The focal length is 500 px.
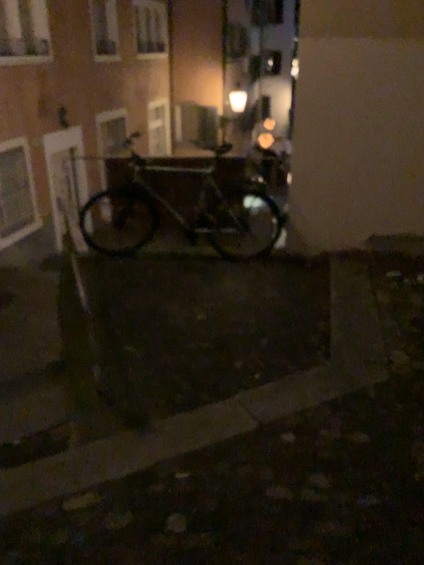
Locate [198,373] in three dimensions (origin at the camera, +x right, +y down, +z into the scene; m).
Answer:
(-0.08, 0.54, 2.98)

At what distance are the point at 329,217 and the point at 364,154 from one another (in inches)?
23.6

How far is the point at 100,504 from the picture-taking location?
1949 mm

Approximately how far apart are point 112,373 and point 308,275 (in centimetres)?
197

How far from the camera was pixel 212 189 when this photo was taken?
458cm

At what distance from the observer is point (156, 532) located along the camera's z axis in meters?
1.82

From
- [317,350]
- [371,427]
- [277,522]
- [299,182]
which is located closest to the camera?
[277,522]

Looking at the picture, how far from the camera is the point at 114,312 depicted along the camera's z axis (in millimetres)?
3693

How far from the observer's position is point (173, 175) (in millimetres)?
4575

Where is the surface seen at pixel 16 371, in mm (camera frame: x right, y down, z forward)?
(-1702, 774, 4404)

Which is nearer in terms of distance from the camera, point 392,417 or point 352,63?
point 392,417

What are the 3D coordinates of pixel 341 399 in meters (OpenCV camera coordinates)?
(0.65, 0.58, 2.52)

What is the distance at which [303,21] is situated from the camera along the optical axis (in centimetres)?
377

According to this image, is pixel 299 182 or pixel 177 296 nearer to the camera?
pixel 177 296

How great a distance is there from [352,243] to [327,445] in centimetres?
254

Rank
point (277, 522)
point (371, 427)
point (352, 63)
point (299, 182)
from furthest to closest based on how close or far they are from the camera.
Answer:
1. point (299, 182)
2. point (352, 63)
3. point (371, 427)
4. point (277, 522)

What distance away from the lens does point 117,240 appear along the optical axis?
4.73m

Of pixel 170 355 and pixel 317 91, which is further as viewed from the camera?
pixel 317 91

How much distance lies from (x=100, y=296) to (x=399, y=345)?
2.21 m

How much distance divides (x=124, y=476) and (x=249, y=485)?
0.52 meters

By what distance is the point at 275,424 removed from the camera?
2356 millimetres

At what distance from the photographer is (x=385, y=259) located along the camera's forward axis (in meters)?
4.22

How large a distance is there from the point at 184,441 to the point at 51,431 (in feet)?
2.32
